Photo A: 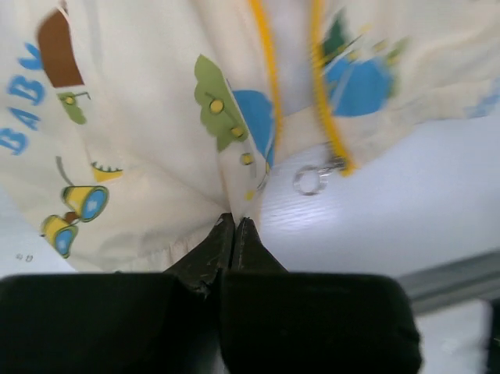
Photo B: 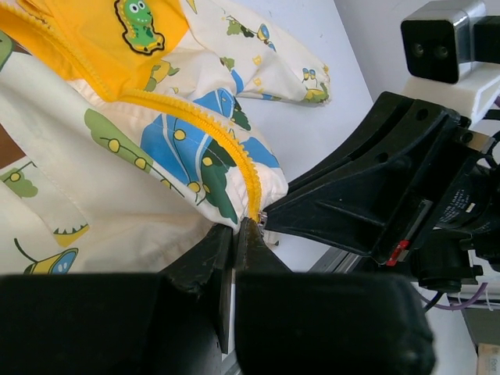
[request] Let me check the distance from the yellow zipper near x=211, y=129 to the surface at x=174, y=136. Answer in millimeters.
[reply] Best guess: 17 mm.
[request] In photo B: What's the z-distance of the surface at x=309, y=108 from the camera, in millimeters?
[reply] Looks like 507 mm.
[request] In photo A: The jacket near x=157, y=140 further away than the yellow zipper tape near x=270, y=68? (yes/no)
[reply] No.
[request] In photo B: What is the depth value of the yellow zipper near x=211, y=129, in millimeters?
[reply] 142 mm or so.
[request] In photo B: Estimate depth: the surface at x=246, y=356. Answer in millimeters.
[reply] 30 mm.
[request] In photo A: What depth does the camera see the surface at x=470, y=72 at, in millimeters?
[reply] I'd say 204 mm.
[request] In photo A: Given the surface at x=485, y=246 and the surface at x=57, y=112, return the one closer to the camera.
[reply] The surface at x=57, y=112 is closer to the camera.
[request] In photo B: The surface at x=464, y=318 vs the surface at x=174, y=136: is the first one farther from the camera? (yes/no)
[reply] Yes.
